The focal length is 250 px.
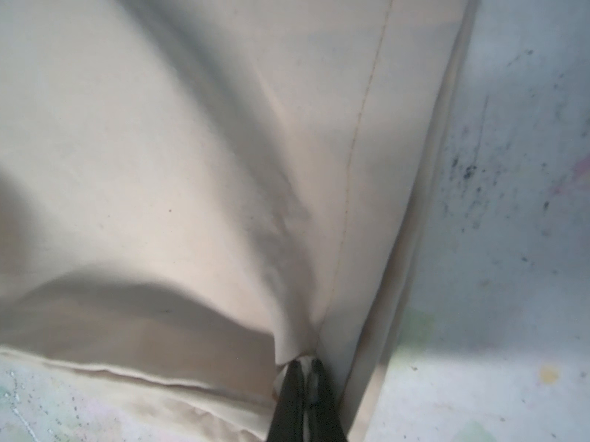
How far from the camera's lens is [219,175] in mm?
97

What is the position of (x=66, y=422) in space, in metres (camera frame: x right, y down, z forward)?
(-0.149, 0.123, 0.162)

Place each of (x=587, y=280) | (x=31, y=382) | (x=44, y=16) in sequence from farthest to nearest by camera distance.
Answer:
(x=31, y=382)
(x=44, y=16)
(x=587, y=280)

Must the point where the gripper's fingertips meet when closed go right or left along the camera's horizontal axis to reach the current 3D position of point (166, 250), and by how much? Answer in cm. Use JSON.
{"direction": "left", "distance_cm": 5.6}

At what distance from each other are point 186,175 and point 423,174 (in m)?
0.092

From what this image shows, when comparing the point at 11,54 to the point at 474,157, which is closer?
the point at 474,157

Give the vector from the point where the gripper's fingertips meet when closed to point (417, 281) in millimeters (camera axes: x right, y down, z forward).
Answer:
(49, -30, 8)

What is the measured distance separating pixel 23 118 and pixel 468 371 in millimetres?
219

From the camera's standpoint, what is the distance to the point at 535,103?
0.278 ft

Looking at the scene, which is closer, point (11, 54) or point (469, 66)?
point (469, 66)

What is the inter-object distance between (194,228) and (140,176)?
0.102 ft

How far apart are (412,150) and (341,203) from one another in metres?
0.032

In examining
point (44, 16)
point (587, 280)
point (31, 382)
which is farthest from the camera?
point (31, 382)

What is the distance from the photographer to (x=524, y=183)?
0.088 metres

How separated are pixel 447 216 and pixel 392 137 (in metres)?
0.035

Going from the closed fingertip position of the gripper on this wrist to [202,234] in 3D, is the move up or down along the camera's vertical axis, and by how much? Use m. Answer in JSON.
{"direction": "up", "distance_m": 0.048}

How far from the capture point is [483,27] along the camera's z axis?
85 millimetres

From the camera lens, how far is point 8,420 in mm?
175

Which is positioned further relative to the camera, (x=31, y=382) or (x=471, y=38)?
(x=31, y=382)

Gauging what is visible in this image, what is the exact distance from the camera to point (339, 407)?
0.103m

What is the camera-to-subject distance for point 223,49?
0.095m

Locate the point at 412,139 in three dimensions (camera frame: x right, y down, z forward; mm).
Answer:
(44, -29, 94)

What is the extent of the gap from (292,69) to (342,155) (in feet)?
0.113

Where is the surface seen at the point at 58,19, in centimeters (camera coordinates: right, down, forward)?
(-9.4, -7.5, 10.5)

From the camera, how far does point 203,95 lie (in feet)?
0.315

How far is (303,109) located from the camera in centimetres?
9.4

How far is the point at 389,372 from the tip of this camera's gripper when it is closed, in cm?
4.4
